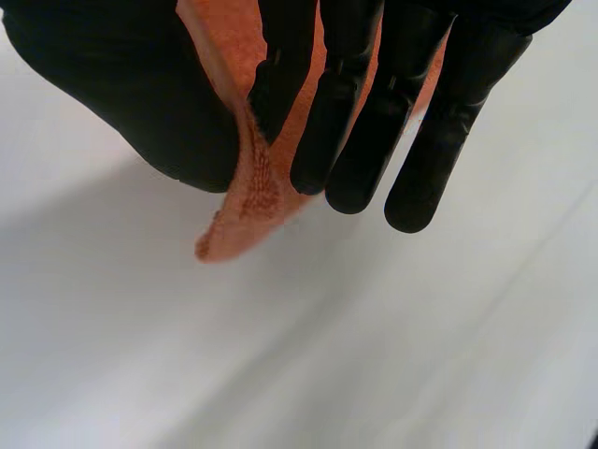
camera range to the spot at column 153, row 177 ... 223 mm
